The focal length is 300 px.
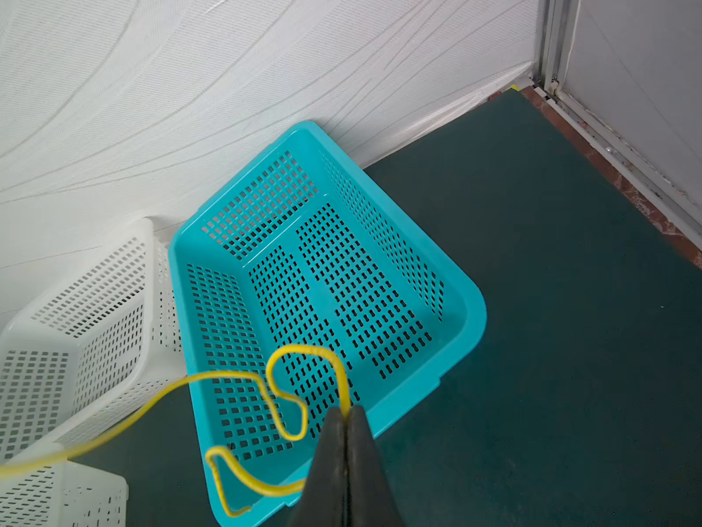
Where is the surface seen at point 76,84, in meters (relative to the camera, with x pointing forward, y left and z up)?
(0.306, 0.295, 0.180)

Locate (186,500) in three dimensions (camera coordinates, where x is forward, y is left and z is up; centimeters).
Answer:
(35.9, 19.8, -26.6)

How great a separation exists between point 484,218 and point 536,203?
0.055 metres

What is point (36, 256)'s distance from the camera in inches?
18.89

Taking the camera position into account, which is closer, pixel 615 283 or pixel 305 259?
pixel 615 283

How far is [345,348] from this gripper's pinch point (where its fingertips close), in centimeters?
26.0

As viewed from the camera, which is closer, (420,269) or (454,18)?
(420,269)

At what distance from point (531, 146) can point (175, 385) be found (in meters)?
0.562

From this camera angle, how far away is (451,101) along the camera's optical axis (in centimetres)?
44.2

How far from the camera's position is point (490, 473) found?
26.0 centimetres

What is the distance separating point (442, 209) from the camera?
38.0cm

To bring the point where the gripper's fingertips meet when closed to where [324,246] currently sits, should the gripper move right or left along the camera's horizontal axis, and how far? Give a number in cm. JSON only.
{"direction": "left", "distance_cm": 3.4}

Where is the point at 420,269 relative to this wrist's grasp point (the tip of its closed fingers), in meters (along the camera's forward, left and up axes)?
(0.185, -0.068, 0.043)

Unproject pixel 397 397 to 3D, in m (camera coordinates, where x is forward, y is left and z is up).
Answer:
(0.214, -0.033, -0.089)

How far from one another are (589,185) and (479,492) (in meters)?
0.306

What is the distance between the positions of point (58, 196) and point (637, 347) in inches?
26.91

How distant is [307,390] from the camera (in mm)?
349

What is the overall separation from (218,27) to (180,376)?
0.413 m

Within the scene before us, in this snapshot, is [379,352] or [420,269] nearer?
[420,269]

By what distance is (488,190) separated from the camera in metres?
0.366

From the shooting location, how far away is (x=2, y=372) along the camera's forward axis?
0.473 meters

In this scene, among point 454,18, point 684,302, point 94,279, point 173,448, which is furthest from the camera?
point 94,279

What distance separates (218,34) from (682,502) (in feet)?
1.766

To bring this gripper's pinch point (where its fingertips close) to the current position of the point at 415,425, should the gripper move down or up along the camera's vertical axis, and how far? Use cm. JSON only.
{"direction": "down", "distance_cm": 10.1}

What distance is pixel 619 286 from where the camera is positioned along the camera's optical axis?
275 millimetres

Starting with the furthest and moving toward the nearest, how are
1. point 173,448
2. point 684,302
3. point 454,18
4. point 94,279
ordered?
1. point 94,279
2. point 173,448
3. point 454,18
4. point 684,302

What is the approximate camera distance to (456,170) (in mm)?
395
